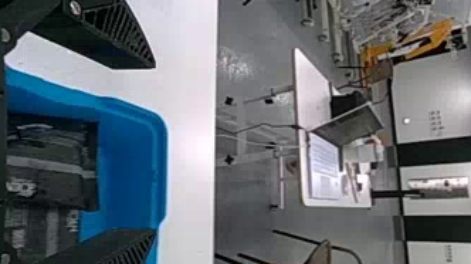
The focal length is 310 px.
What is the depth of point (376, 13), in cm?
473.8
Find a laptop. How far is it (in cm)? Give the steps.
Position in the image: (356, 124)
Opposite edges: (309, 189), (360, 105)
Apparent span = √((360 - 309)² + (189 - 105)²) = 98 px
Physical span ≈ 34.6 cm
Depth = focal length × physical span / apparent span = 310 × 34.6 / 98 = 109.4 cm
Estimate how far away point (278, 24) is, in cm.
284.5
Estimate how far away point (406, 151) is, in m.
8.909
